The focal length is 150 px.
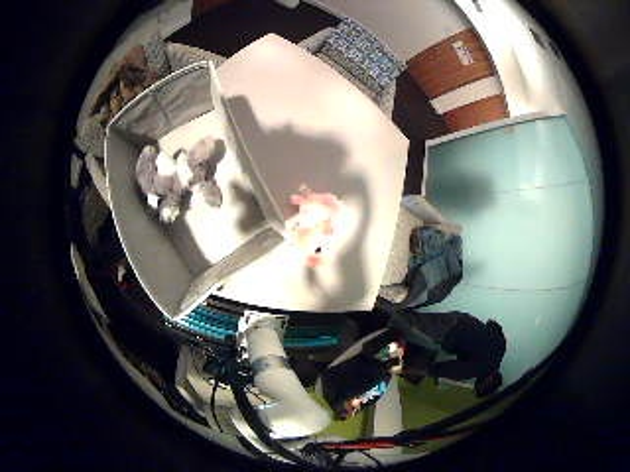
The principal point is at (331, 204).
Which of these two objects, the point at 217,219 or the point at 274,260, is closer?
the point at 217,219

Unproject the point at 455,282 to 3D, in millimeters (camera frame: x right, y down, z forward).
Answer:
(1133, 764, 993)

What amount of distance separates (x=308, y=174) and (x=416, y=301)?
1225 millimetres

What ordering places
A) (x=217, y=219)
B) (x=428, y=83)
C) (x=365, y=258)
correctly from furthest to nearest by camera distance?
(x=428, y=83) → (x=365, y=258) → (x=217, y=219)

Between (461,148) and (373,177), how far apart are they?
2.64 m

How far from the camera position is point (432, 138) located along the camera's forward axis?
3.01 metres

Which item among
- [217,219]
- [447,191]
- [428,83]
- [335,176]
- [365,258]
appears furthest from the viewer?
[428,83]

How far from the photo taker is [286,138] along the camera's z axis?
0.36m

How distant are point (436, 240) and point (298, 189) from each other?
4.189 feet

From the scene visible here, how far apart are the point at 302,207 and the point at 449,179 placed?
262.3 cm

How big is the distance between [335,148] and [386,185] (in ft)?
0.84

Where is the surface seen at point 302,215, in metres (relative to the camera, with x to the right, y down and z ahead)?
(-0.065, 0.031, 0.299)

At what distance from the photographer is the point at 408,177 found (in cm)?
219.1

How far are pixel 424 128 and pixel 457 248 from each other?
9.461 ft

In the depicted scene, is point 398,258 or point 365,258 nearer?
point 365,258

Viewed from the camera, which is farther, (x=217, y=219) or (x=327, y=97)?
(x=327, y=97)

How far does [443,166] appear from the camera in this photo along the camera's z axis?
218.6cm

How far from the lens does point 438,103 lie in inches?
129.40

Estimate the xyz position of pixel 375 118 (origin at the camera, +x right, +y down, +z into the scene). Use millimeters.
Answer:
(173, -341, 559)

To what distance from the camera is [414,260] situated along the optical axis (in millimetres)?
1164

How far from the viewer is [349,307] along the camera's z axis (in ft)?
1.40

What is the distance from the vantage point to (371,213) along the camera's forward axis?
50.4cm

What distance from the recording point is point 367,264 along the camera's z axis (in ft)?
1.57
